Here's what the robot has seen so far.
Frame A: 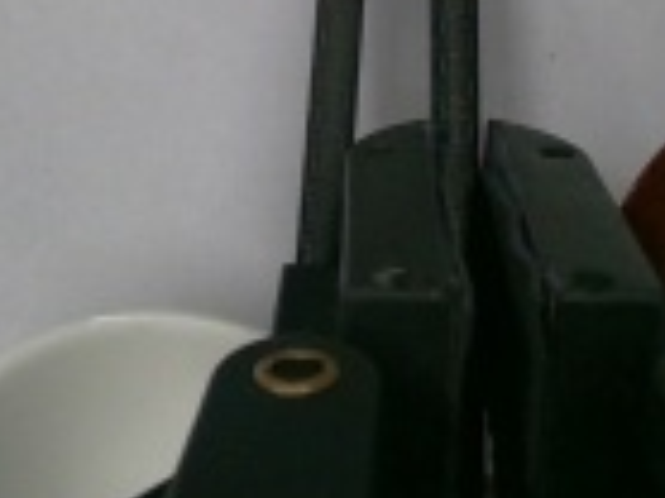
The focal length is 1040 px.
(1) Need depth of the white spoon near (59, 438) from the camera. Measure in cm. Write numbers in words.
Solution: Ten centimetres
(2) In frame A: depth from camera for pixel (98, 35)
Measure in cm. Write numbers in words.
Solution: Thirteen centimetres
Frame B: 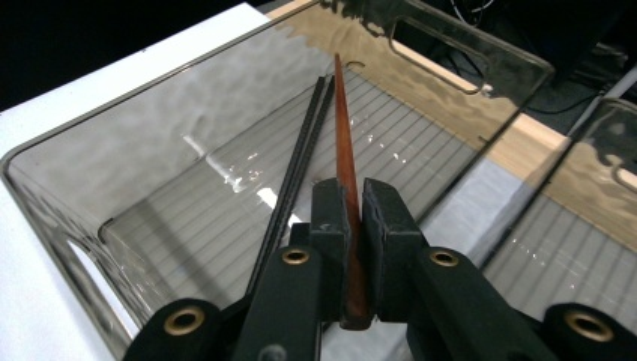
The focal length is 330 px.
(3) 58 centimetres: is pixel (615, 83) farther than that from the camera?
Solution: Yep
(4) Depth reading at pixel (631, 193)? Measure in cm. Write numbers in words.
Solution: Twenty-one centimetres
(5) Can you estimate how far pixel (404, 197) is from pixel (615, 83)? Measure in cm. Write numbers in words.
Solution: One hundred forty-two centimetres
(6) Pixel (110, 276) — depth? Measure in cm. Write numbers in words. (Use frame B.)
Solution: Sixteen centimetres
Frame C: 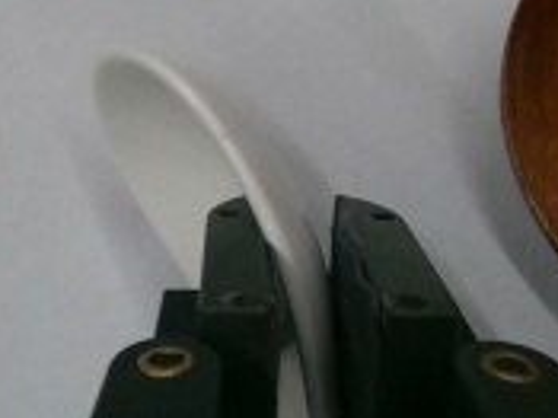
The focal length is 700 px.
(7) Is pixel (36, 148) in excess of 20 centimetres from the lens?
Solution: Nope
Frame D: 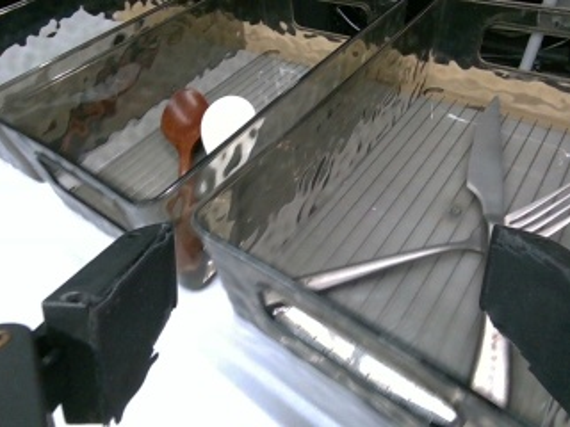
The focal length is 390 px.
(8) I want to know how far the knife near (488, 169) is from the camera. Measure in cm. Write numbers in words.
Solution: Twenty-six centimetres
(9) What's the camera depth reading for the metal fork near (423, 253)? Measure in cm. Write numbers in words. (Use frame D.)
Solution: Twenty-two centimetres
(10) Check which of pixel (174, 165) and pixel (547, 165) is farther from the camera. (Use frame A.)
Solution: Pixel (174, 165)
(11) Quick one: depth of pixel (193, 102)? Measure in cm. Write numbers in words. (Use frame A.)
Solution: Twelve centimetres
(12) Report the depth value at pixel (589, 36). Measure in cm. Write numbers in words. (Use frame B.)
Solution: One hundred two centimetres
